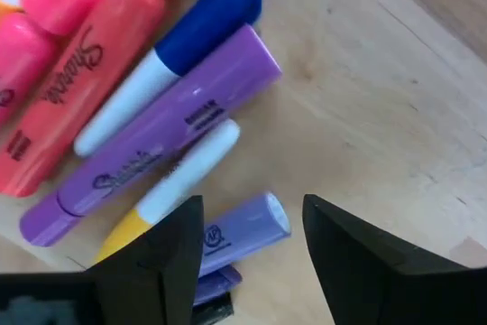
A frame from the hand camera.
**Question:** If a robot used the small pink cap at column 59, row 14's position as its estimate of where the purple marker at column 239, row 69 is, which way would that estimate be off in the image, left or right?
[A] left
[B] right
**Answer:** A

**Question:** If a robot asked for the item further right, in the camera's view, chose wrongly, which did it take, the pink marker at column 17, row 54 or the purple marker at column 239, row 69?
[A] the pink marker
[B] the purple marker
**Answer:** A

**Question:** Mirror this picture across its horizontal midline: is the red marker at column 117, row 30 now right or left of centre?
[A] left
[B] right
**Answer:** A

**Question:** Copying the photo's arrangement of the blue marker at column 215, row 18 and the pink marker at column 17, row 54 onto a shelf, which side would the pink marker at column 17, row 54 occupy, right or left?
[A] left
[B] right
**Answer:** A

**Question:** Poking the blue marker at column 215, row 18 so it drifts away from the small pink cap at column 59, row 14: right or left side, as the camera sees it?
[A] right
[B] left
**Answer:** B

**Question:** Splitting the photo down the middle, which half would be safe to throw away if the red marker at column 117, row 30 is needed, right or left?
[A] right
[B] left
**Answer:** A

